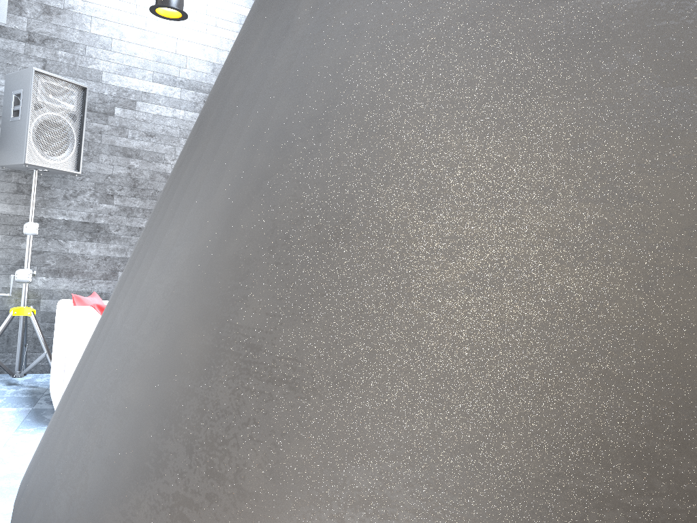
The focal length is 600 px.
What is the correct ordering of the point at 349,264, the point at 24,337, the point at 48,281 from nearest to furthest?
the point at 349,264
the point at 24,337
the point at 48,281

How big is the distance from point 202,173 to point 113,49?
17.9 ft

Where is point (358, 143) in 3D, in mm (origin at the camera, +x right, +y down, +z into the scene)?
(4, -44, 228)

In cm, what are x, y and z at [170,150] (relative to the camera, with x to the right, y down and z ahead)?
(-159, -98, 538)

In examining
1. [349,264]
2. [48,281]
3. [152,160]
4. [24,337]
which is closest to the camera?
[349,264]

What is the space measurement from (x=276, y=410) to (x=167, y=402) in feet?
0.22

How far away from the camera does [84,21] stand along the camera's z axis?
500 centimetres

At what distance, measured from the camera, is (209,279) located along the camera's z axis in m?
0.26

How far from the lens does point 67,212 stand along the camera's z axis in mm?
4989

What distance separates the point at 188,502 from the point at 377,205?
0.39 ft

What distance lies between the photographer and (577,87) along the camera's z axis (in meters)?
0.18

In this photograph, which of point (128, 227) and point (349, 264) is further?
point (128, 227)

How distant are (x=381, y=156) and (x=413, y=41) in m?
0.05

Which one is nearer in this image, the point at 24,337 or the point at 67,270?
the point at 24,337

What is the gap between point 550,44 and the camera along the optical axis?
19cm

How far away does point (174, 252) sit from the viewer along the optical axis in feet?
0.99

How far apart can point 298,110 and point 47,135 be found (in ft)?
15.4

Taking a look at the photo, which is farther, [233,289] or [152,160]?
[152,160]

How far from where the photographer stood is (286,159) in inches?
10.1

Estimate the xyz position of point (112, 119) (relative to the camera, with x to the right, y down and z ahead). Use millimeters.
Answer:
(-2006, -1197, 5135)

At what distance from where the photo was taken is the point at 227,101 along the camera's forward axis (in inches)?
13.6

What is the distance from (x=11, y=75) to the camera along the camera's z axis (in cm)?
441

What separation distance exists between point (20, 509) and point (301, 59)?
0.93 ft
